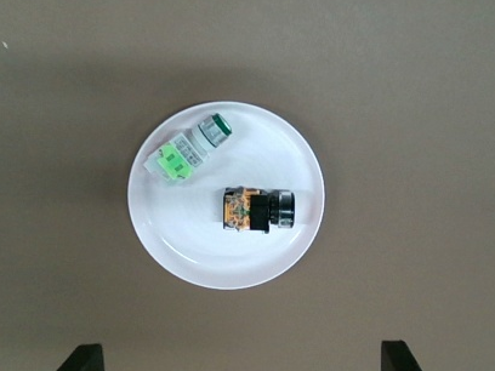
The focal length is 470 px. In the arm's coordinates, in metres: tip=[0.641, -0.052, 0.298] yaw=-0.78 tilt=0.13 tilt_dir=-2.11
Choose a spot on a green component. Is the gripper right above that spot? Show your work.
Green component: at (171, 160)
Where the gripper would land: (249, 169)
Gap right in the picture: about -0.069 m
Gap up in the picture: about 0.016 m
Picture right, in the arm's axes = (cos(yaw), sin(yaw)) = (cos(-0.78), sin(-0.78)) = (0.711, -0.703)
Picture up, in the arm's axes = (-sin(yaw), cos(yaw)) = (0.703, 0.711)
Move = gap right * picture right + gap up * picture up = -0.069 * (0.711, -0.703) + 0.016 * (0.703, 0.711) = (-0.038, 0.060) m
New position = tip + move = (0.641, -0.052) + (-0.038, 0.060) = (0.603, 0.008) m
Distance to move = sqrt((-0.038)^2 + 0.060^2) = 0.071 m
Lined up (within 0.02 m)? 0.071 >= 0.02, so no
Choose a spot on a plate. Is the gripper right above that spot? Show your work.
Plate: at (266, 154)
Where the gripper would land: (249, 169)
Gap right in the picture: about 0.016 m
Gap up in the picture: about 0.014 m
Picture right, in the arm's axes = (cos(yaw), sin(yaw)) = (cos(-0.78), sin(-0.78)) = (0.711, -0.703)
Picture up, in the arm's axes = (-sin(yaw), cos(yaw)) = (0.703, 0.711)
Move = gap right * picture right + gap up * picture up = 0.016 * (0.711, -0.703) + 0.014 * (0.703, 0.711) = (0.021, -0.001) m
New position = tip + move = (0.641, -0.052) + (0.021, -0.001) = (0.662, -0.053) m
Distance to move = sqrt(0.021^2 + (-0.001)^2) = 0.021 m
Lined up (within 0.02 m)? 0.021 >= 0.02, so no
